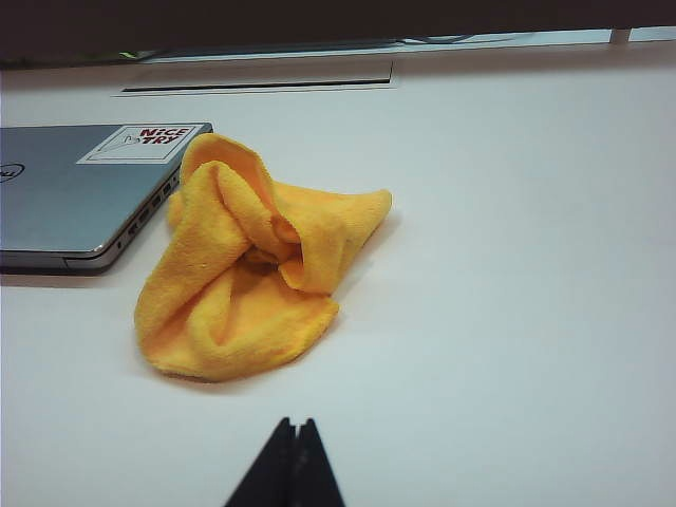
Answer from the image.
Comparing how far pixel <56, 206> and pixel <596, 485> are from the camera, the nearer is pixel <596, 485>.
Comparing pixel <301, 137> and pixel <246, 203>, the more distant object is pixel <301, 137>.
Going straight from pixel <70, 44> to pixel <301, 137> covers 20 inches.
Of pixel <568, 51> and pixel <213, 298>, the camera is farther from pixel <568, 51>.
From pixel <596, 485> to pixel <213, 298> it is 8 inches.
